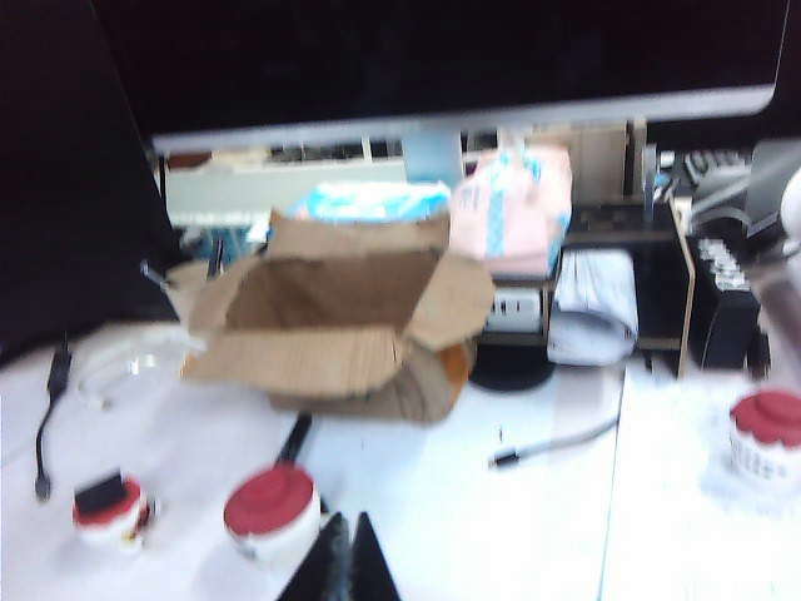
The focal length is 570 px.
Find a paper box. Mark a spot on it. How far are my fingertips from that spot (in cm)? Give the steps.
Where the fingertips would meet: at (354, 520), depth ≈ 9.6 cm
Paper box: at (357, 318), depth ≈ 60.3 cm
Forward = object depth - fingertip depth = 60.3 - 9.6 = 50.7 cm
Right of the fingertips ≈ -4.5 cm
Down from the fingertips ≈ -1.6 cm
Distance = sqrt(forward^2 + right^2 + down^2) = sqrt(50.7^2 + (-4.5)^2 + (-1.6)^2) = 50.9 cm
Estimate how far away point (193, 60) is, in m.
0.61
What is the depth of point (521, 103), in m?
0.56
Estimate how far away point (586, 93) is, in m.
0.54
